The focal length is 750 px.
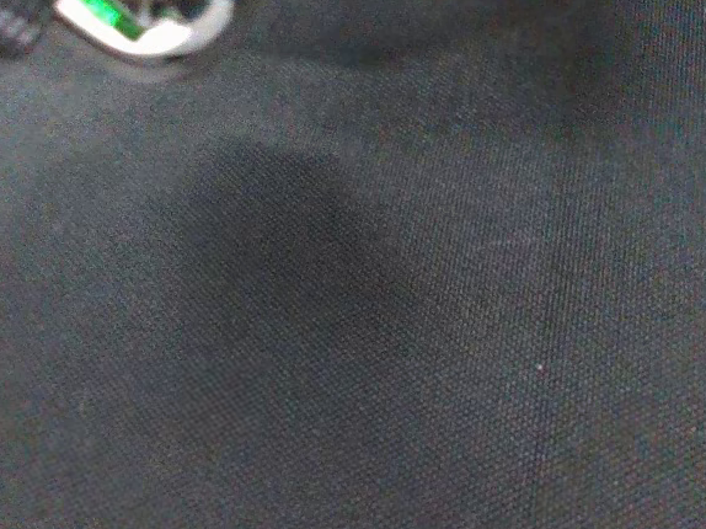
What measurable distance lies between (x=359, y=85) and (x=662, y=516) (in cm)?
8.9

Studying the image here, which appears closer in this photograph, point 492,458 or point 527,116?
point 492,458

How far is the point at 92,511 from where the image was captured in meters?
0.11

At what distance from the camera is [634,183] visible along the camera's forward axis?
12.7 cm

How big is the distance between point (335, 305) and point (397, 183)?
0.084ft

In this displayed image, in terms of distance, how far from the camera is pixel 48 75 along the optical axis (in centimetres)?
15.4

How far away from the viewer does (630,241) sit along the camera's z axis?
4.82 inches

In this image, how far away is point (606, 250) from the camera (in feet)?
0.40

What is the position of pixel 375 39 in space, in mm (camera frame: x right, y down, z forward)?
(4, -44, 149)

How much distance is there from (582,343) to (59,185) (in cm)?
9.7

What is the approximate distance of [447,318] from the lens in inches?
4.73

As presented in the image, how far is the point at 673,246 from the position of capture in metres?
0.12

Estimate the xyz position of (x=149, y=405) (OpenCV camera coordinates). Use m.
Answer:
(-0.032, 0.022, 0.118)

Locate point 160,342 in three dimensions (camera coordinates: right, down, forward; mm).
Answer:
(-32, 13, 124)

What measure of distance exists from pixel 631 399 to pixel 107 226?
0.09 meters

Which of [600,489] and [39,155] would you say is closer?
[600,489]

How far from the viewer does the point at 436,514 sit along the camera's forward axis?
0.11m

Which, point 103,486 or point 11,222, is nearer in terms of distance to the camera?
point 103,486

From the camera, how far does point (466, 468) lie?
0.11 m

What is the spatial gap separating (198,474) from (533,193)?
7.1 cm

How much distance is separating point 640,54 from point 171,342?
0.10 m
